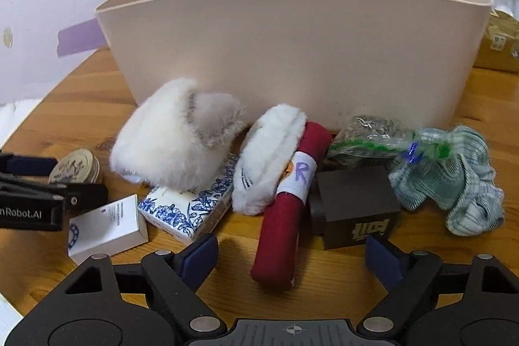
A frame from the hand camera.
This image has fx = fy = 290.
Operator: How must the white fluffy toy located at (x=177, y=138) translate in the camera frame (left/right, up/down, forward/back) to arrive where the green checked cloth located at (x=458, y=182) is?
a) right: 14.8 centimetres, down: 2.3 centimetres, forward: 0.7 centimetres
b) left: 14.8 centimetres, down: 2.3 centimetres, forward: 0.7 centimetres
c) right: 14.8 centimetres, up: 2.3 centimetres, forward: 0.7 centimetres
d) left: 14.8 centimetres, up: 2.3 centimetres, forward: 0.7 centimetres
Robot: a
Operator: Relative to the photo, should the white fluffy toy be pushed down or up so it arrives at the small black box located at (x=351, y=203)?
a) up
b) down
Robot: b
Operator: Against the small black box located at (x=351, y=203), is the green checked cloth located at (x=458, y=182) positioned right or left in this shot?
a) right
b) left
Robot: a
Operator: Is the measured width of the small black box located at (x=351, y=203) above 3.3 centimetres?
a) No
b) Yes
Robot: b
